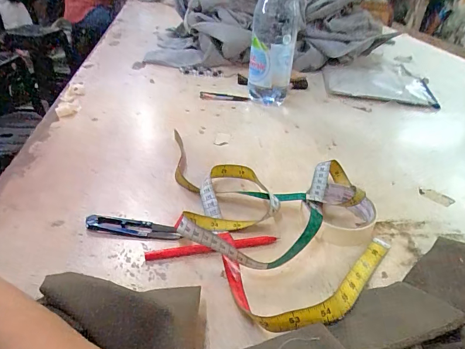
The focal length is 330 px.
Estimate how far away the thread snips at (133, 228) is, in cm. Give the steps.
Edges: (85, 222), (180, 235)
Real size ≈ 10.6 cm
Size in the image = √((180 - 85)² + (235 - 222)²) = 96 px
Depth = focal length × real size / size in the image = 330 × 10.6 / 96 = 36.4 cm
